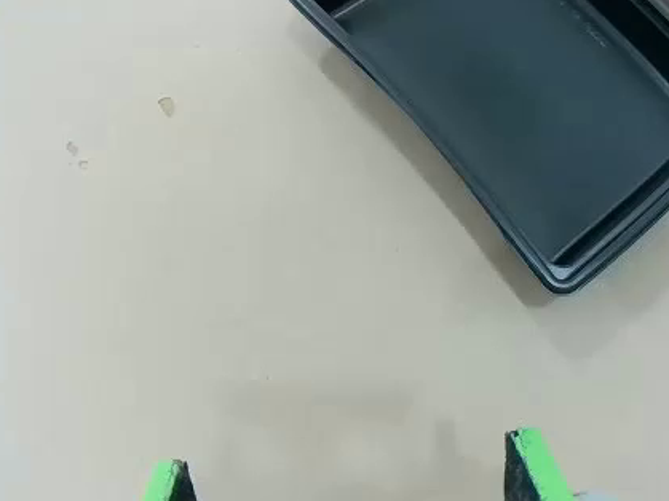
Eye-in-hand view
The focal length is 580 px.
<question>Can you tell if the point at (644, 158) is more than 0.14 metres away from the camera?
[a] No
[b] Yes</question>
<answer>[b] Yes</answer>
<question>Can you tell if the point at (382, 227) is more than 0.1 metres away from the camera?
[a] No
[b] Yes</question>
<answer>[b] Yes</answer>
<question>Can you tell if the point at (446, 187) is more than 0.5 metres away from the camera?
[a] Yes
[b] No</question>
<answer>[b] No</answer>
<question>Can you tell if the point at (216, 412) is more than 0.6 metres away from the camera?
[a] No
[b] Yes</question>
<answer>[a] No</answer>
<question>Can you tell if the point at (178, 205) is more than 0.65 metres away from the camera?
[a] No
[b] Yes</question>
<answer>[a] No</answer>
